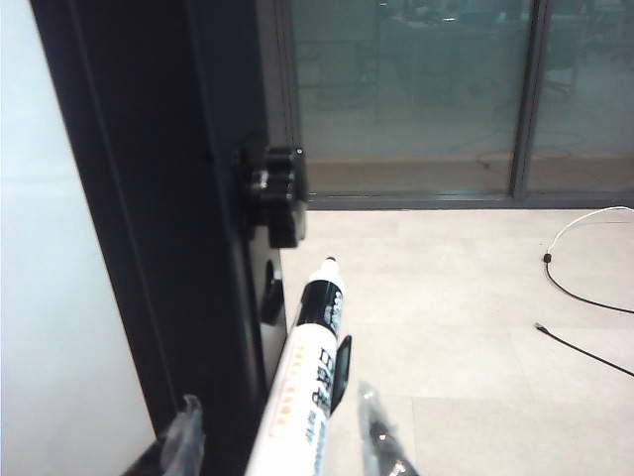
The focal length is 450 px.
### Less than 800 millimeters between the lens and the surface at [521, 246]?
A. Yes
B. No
B.

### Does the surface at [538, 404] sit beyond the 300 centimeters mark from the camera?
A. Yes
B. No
B.

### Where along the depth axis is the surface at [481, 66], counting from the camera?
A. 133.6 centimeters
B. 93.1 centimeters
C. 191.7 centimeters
C.

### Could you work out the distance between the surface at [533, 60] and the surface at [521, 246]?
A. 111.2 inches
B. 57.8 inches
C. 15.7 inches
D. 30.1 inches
D.

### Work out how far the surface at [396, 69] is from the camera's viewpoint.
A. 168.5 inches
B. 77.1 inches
B.

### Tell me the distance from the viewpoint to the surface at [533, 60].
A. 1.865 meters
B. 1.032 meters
A.

